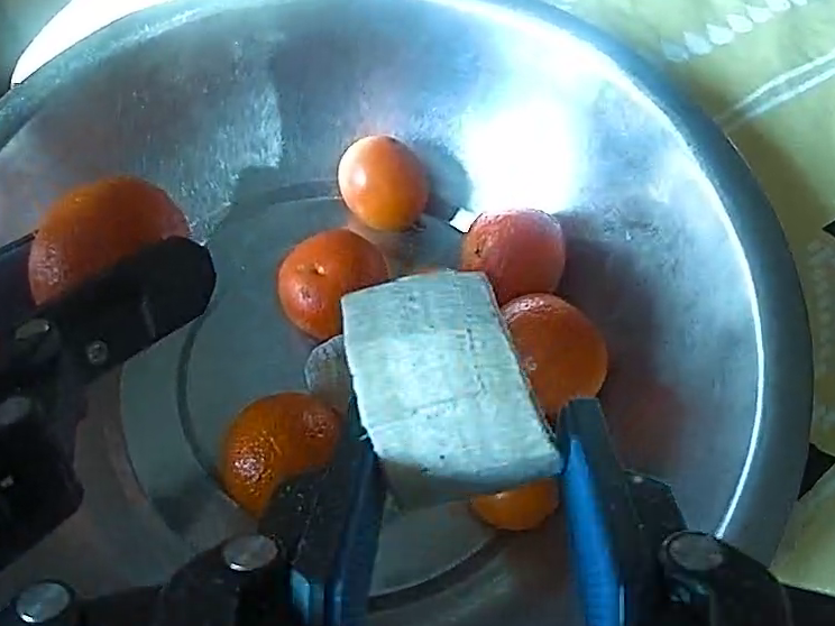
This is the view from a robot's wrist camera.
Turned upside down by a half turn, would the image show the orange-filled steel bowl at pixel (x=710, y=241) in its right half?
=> no
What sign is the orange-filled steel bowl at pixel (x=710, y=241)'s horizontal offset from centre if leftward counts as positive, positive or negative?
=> negative
